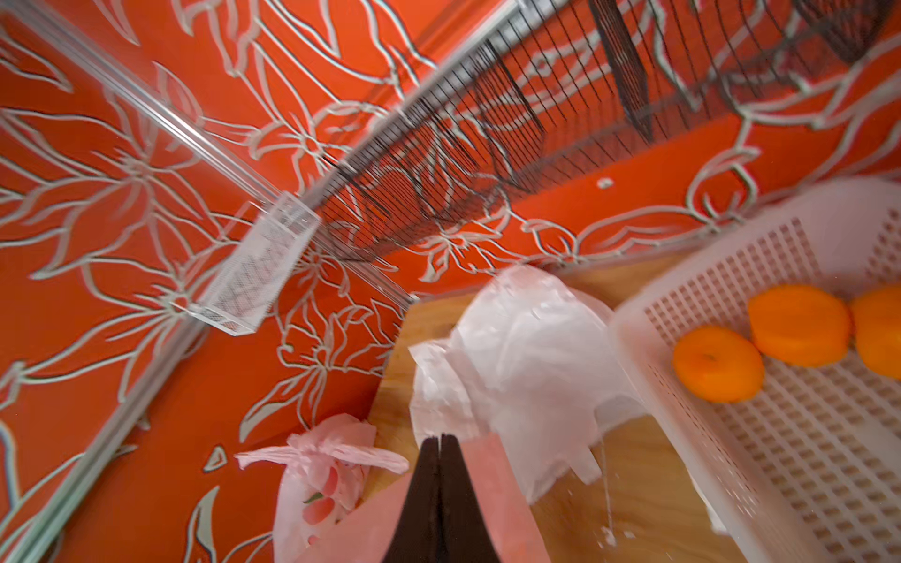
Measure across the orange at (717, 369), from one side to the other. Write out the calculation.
Actual size: about 7.4 cm
Edge pixels: (711, 401), (725, 329)
Size in pixels = sqrt((725 - 711)^2 + (401 - 329)^2) = 73 px
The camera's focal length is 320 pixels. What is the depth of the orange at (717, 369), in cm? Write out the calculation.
Distance from the camera = focal length * actual size / size in pixels = 320 * 7.4 / 73 = 32.4 cm
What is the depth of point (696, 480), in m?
0.259
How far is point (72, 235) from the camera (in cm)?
52.7
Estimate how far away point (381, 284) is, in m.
0.918
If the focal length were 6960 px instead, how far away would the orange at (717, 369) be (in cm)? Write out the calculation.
Distance from the camera = focal length * actual size / size in pixels = 6960 * 7.4 / 73 = 705.5 cm
